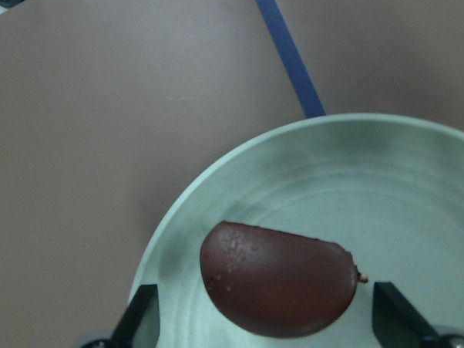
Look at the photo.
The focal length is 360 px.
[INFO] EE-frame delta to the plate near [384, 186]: 5.8 cm to the right, then 4.6 cm up, then 1.1 cm forward.
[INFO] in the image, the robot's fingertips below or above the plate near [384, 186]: Below.
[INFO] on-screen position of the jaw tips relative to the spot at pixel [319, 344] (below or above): Above.
